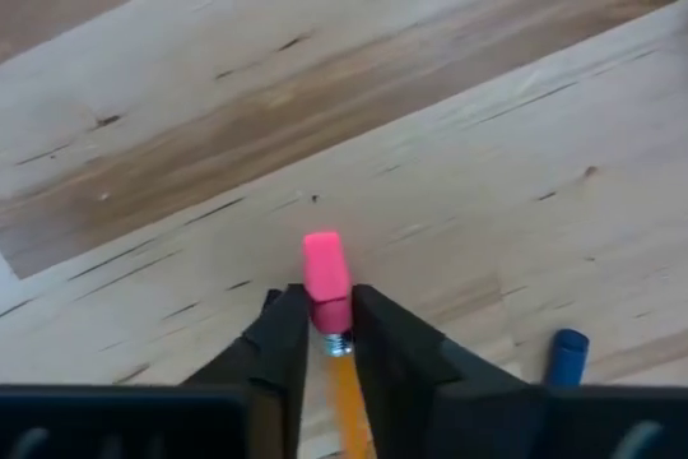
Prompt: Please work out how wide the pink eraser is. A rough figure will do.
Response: The width of the pink eraser is 1 centimetre.

